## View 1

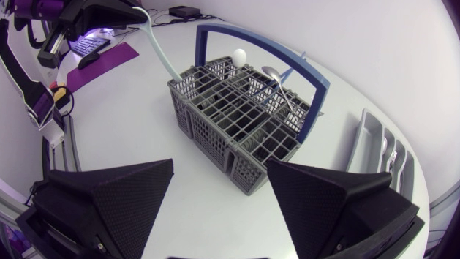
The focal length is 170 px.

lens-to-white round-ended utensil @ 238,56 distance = 11 inches.
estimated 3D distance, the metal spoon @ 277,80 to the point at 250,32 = 4 inches.
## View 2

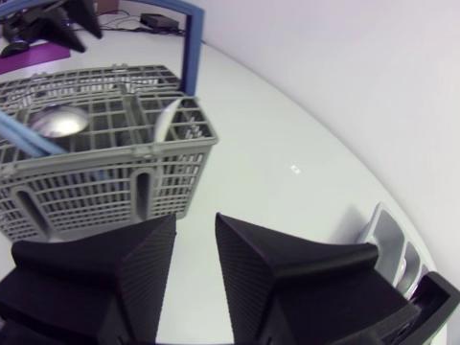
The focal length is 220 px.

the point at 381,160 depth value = 19 inches.
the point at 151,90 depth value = 8 inches.
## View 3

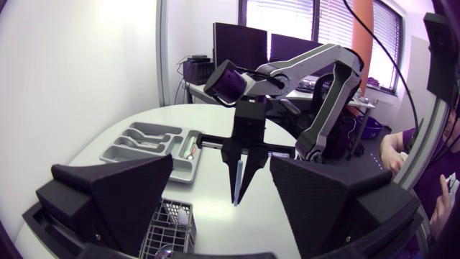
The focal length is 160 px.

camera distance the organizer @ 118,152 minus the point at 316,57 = 8 inches.
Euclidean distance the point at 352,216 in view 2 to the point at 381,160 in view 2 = 10 inches.
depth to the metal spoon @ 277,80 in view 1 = 10 inches.
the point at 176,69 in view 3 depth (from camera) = 63 inches.
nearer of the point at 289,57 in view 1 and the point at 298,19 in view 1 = The point at 289,57 in view 1.
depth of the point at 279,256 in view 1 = 8 inches.
